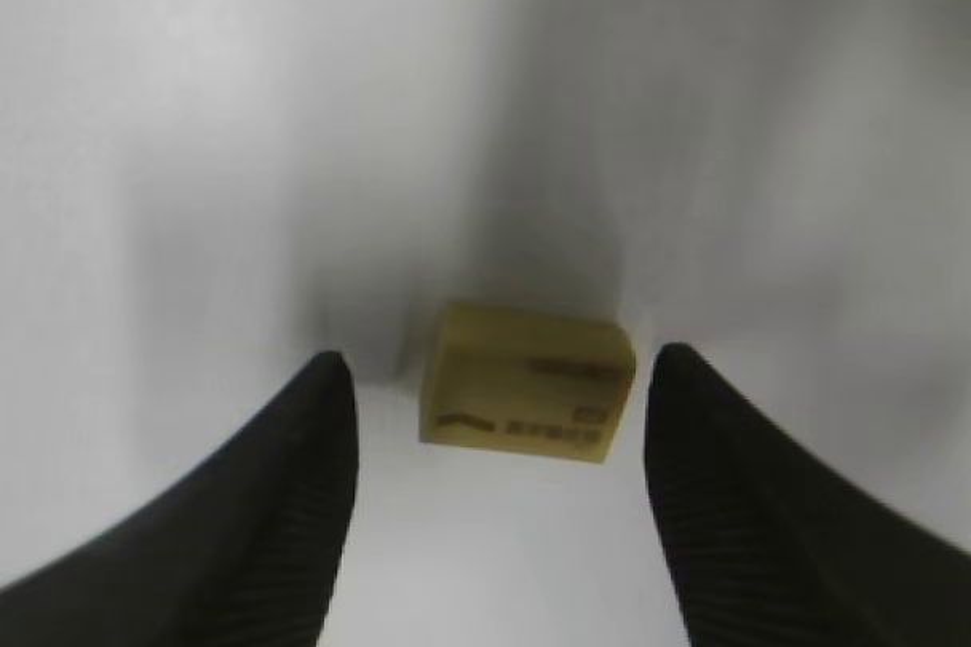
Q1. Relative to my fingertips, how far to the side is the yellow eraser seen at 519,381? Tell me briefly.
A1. Close to 2 mm right.

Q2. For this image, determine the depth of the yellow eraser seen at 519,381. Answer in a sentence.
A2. The yellow eraser seen at 519,381 sits about 121 mm away.

